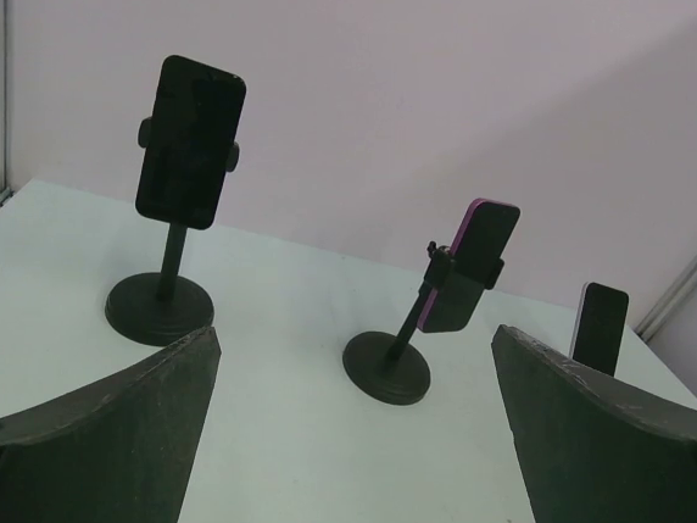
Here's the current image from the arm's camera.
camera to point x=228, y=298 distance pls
59.3 cm.

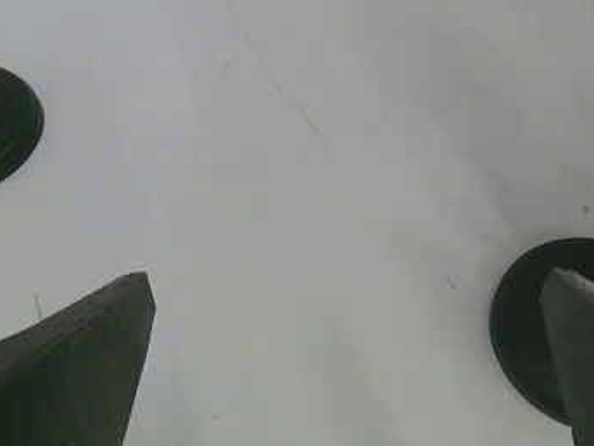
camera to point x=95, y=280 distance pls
41.3 cm.

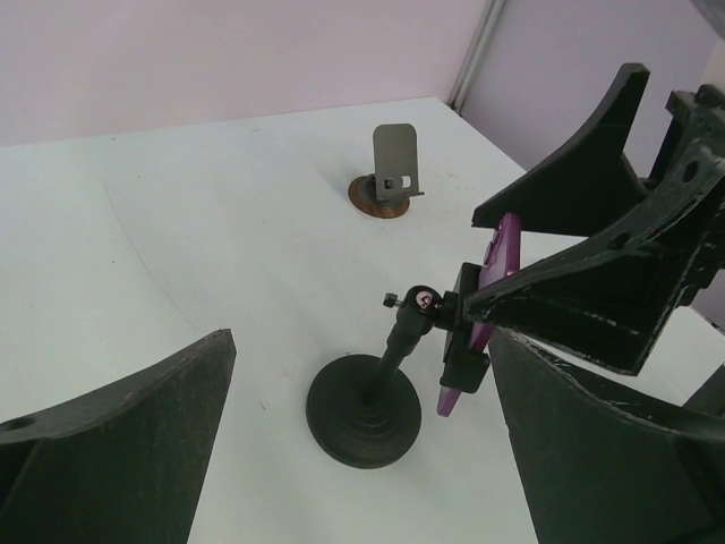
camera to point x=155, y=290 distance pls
46.6 cm.

